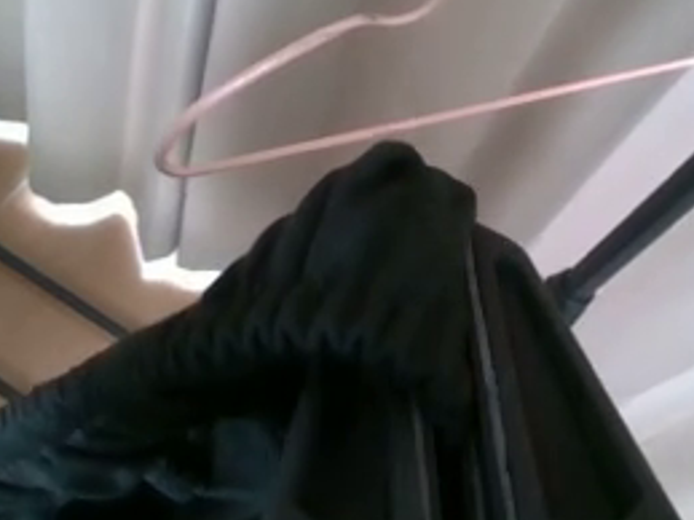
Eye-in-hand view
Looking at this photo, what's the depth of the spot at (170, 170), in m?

1.085

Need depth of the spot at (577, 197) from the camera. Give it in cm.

82.0

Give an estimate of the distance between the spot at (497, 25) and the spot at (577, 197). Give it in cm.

18.0

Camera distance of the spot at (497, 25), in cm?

76.2

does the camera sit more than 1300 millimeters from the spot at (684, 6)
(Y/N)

N

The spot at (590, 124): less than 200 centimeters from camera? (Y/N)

Y

